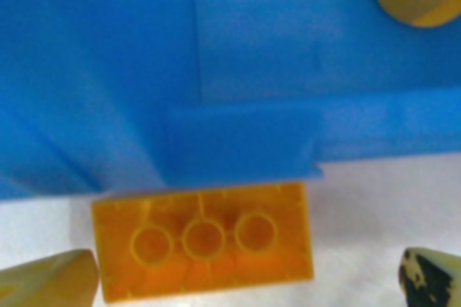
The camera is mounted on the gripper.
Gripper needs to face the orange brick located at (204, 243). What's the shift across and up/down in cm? left: 1.3 cm, then up: 0.6 cm
